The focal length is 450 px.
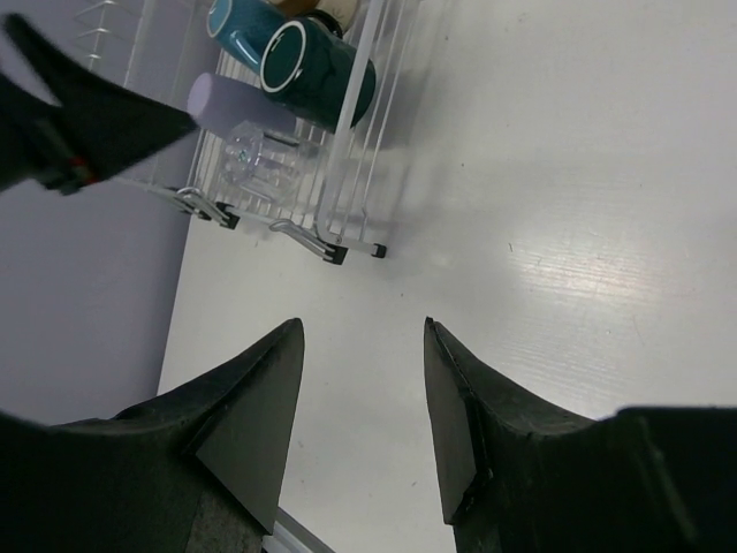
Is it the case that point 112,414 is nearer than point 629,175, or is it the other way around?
point 629,175

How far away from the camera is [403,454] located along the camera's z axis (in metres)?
0.432

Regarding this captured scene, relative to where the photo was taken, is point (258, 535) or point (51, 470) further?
point (258, 535)

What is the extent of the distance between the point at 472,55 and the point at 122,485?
0.473 metres

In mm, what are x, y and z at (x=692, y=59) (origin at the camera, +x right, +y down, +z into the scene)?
(223, -152, 316)

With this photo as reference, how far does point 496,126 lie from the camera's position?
414 mm

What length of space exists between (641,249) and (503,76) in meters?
0.203

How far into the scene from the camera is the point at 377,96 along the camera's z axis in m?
0.525

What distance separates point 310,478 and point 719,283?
1.425ft

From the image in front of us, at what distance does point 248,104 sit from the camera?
0.499 meters

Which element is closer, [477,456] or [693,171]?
[477,456]

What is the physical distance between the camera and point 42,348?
690 mm

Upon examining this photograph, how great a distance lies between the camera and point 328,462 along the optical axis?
0.496 m

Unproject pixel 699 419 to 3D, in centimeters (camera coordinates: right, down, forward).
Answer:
(2.4, 1.1, 3.3)

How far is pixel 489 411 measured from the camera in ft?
0.244

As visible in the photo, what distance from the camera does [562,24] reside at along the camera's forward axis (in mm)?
385

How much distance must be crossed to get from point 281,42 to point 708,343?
1.419ft
